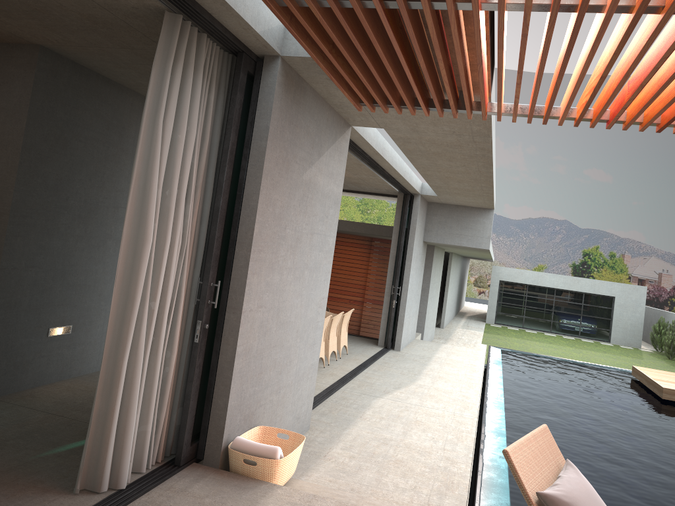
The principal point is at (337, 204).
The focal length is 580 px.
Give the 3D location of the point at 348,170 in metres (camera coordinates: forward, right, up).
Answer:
(10.10, 0.19, 0.58)

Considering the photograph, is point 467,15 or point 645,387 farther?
point 645,387

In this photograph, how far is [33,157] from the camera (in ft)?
16.2

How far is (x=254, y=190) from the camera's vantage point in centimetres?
421

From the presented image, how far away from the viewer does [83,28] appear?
14.0 ft

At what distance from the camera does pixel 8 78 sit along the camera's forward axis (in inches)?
193

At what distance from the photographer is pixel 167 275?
3807 millimetres

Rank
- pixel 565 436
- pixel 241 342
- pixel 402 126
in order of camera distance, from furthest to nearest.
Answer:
pixel 565 436
pixel 402 126
pixel 241 342

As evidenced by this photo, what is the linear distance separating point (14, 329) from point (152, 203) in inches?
92.9

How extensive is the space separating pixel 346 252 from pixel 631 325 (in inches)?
649

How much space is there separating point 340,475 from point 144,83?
4.08 meters

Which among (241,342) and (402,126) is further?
(402,126)

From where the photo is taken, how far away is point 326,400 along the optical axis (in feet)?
24.3

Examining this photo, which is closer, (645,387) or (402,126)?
(402,126)

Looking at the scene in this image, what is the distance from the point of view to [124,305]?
3521 mm

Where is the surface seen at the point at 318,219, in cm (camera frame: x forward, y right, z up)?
(559, -19, -14)

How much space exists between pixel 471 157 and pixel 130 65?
13.6 ft

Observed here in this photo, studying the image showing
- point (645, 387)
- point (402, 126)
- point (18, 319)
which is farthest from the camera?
point (645, 387)

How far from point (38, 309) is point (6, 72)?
2072mm

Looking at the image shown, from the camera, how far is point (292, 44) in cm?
425

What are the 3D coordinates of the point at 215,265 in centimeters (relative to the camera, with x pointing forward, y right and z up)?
(410, -86, -43)

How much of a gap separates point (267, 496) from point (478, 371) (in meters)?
7.93

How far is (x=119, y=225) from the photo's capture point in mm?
6143
